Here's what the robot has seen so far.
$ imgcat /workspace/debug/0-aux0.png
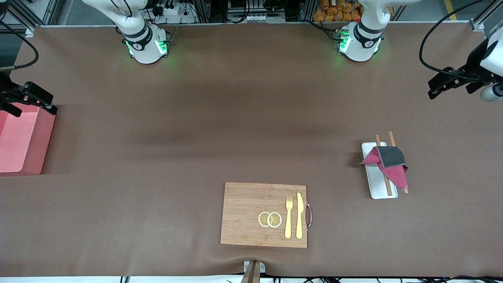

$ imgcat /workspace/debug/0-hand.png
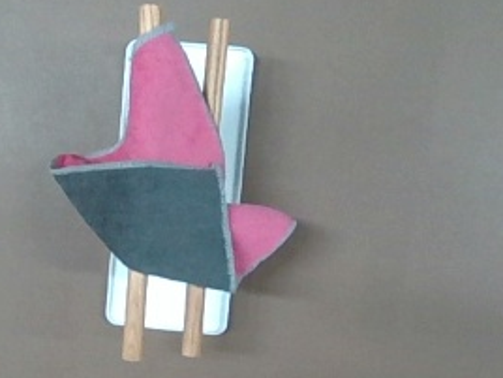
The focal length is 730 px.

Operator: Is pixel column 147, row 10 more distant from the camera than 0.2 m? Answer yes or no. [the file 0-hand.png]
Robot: yes
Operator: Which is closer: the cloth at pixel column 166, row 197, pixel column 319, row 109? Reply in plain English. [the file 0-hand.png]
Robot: The cloth at pixel column 166, row 197, by the look of it.
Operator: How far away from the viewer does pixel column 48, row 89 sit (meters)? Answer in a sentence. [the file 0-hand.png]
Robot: Its depth is about 0.626 m.
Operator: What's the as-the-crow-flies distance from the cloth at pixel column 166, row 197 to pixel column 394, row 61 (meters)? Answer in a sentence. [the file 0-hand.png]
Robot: I'd say 0.249 m.
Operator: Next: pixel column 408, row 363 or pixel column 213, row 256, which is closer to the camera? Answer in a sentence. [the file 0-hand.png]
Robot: Pixel column 213, row 256 is closer.
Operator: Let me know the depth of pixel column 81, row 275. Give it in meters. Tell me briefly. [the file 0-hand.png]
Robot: Approximately 0.626 m.
